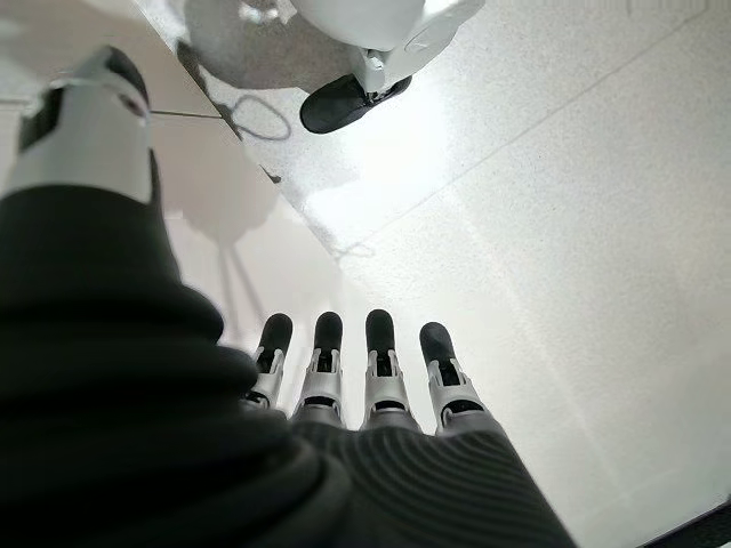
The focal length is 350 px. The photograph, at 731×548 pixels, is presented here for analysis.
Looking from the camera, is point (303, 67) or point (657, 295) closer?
point (303, 67)

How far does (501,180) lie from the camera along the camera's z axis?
2.039 feet

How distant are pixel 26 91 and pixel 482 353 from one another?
769 mm

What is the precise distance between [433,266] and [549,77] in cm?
34.9

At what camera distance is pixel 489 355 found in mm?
743

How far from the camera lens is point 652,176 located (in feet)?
2.102

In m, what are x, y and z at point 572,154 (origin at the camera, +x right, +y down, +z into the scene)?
(0.389, -0.166, 0.615)

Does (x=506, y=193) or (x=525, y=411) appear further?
(x=525, y=411)

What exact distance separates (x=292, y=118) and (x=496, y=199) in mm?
372

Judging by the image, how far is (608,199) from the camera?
64.8 centimetres

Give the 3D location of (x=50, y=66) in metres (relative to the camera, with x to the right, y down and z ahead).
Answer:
(-0.169, -0.109, 0.214)

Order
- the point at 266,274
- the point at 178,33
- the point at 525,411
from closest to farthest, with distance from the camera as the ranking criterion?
the point at 266,274
the point at 178,33
the point at 525,411

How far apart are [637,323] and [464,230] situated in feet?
1.412

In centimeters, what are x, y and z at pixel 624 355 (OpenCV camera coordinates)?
(58.9, 21.4, 76.7)

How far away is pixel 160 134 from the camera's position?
0.295 m

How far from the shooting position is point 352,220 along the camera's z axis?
0.623 m

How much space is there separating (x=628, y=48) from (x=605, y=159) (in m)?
0.166

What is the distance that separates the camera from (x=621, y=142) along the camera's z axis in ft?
2.021

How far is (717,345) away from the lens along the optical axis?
30.62 inches

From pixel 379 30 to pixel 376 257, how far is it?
446 millimetres

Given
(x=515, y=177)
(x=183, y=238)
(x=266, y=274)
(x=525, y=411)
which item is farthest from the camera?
(x=525, y=411)

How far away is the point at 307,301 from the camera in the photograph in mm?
383
